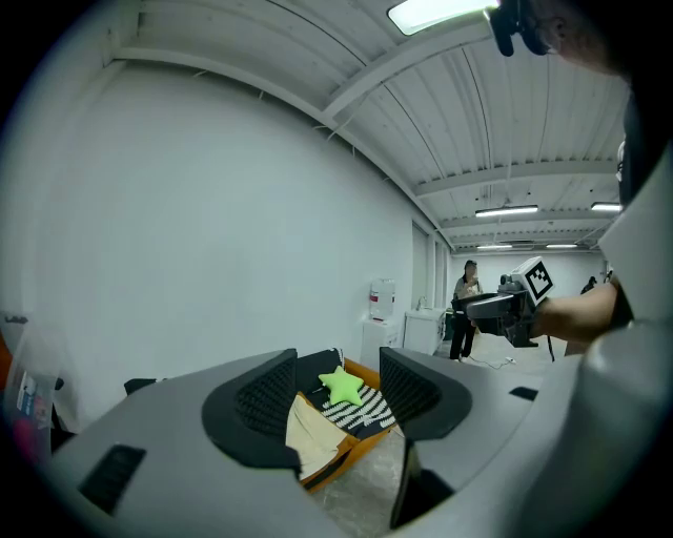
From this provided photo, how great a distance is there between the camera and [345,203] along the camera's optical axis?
1.57m

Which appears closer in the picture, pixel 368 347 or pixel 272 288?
pixel 272 288

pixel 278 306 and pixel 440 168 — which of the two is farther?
pixel 440 168

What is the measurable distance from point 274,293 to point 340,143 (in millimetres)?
1778

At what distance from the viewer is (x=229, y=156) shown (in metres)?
0.82

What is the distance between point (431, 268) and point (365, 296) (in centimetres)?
313.8

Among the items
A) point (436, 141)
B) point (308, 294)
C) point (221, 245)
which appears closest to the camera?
point (221, 245)

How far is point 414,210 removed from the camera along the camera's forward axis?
3009mm

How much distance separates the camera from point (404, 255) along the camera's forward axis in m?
2.49

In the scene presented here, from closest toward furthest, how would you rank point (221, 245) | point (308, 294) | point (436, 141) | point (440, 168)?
point (221, 245) < point (308, 294) < point (436, 141) < point (440, 168)

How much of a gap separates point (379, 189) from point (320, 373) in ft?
7.51

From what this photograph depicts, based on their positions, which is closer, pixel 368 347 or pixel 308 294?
pixel 308 294

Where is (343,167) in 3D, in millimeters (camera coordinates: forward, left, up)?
(1575, -70, 1133)

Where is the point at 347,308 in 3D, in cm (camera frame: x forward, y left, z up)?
(153.2, -10.4, -38.2)

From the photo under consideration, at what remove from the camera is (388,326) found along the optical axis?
1.53 m

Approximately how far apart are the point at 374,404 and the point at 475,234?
20.947ft

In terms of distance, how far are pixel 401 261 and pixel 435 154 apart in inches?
65.52

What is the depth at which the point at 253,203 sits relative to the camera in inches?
37.87

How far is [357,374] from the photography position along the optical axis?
122.8 centimetres

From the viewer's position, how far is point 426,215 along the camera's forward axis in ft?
11.81

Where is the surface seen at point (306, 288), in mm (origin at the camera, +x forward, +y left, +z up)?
(1230, 240, -148)

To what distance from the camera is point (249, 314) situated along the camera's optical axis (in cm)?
92.6

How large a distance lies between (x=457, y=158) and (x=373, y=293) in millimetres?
2289
